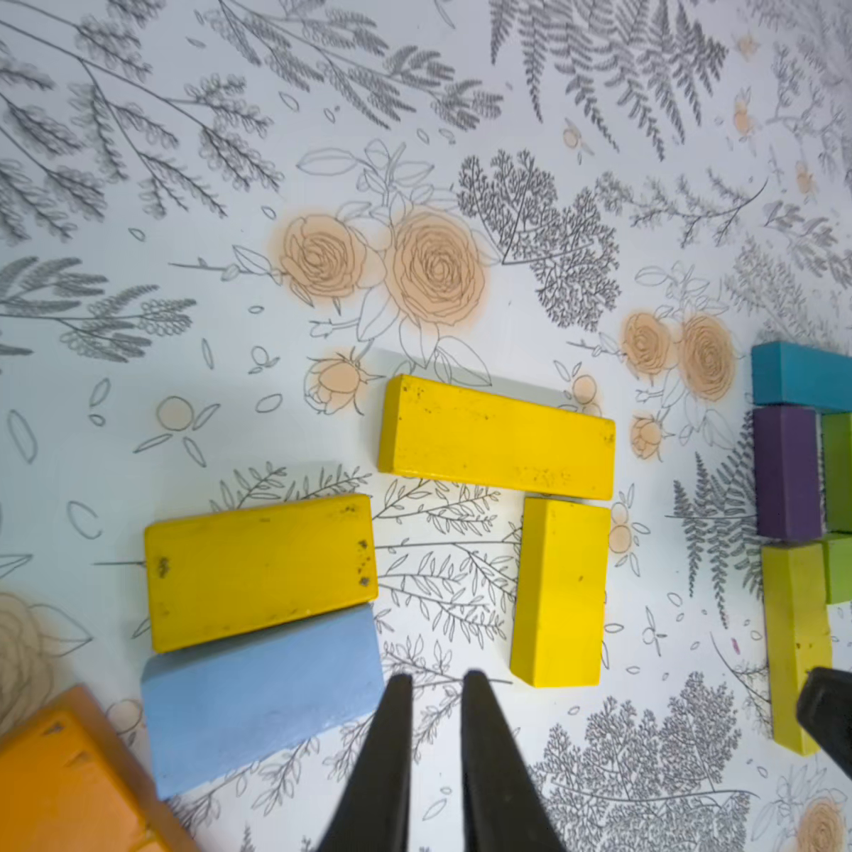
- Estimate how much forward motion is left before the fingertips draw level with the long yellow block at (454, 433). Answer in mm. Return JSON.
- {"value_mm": 76}
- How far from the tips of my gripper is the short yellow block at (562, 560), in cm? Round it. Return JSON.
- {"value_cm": 9}
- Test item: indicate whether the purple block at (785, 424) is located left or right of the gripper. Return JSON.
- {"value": "right"}
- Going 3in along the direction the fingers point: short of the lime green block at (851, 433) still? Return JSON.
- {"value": true}
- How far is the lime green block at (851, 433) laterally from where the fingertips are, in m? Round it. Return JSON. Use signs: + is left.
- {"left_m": -0.23}
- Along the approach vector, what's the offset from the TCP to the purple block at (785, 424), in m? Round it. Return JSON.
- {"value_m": 0.15}
